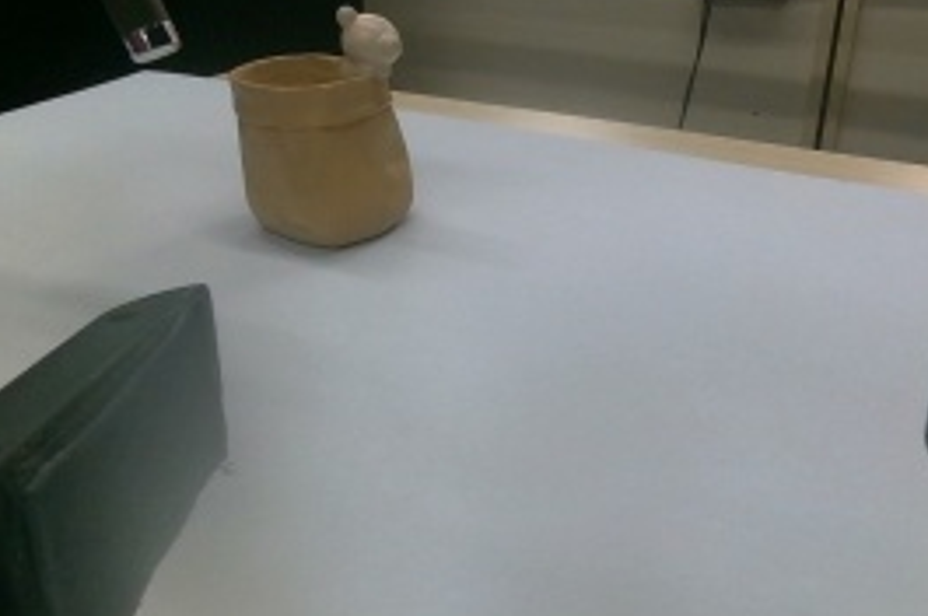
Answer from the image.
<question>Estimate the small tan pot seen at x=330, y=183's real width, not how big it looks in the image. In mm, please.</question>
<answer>77</answer>
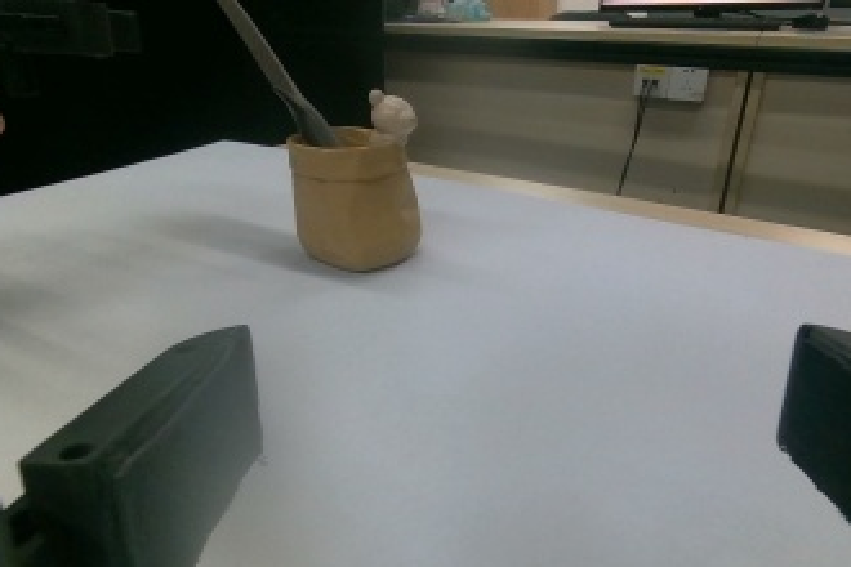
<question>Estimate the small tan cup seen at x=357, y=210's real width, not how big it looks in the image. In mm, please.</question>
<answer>78</answer>
